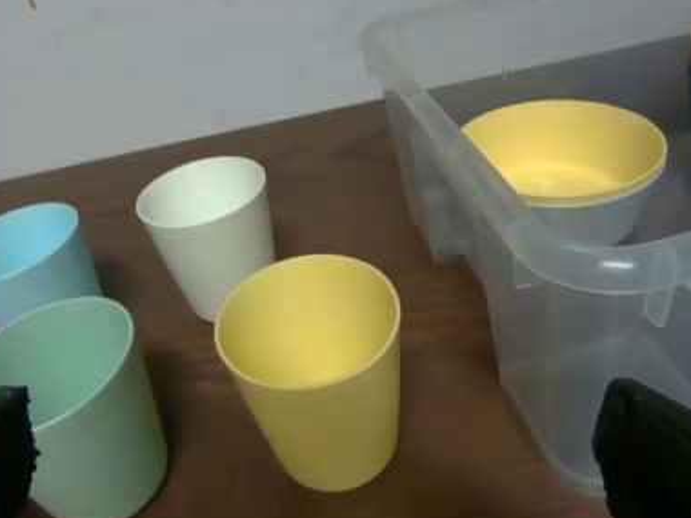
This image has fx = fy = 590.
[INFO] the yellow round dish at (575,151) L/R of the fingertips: right
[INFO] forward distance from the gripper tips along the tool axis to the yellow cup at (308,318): 15.8 cm
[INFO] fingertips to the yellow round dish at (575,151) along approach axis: 28.7 cm
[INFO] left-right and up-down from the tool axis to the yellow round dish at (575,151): right 17.7 cm, then down 6.5 cm
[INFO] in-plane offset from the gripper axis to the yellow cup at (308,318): right 0.3 cm, then down 10.0 cm
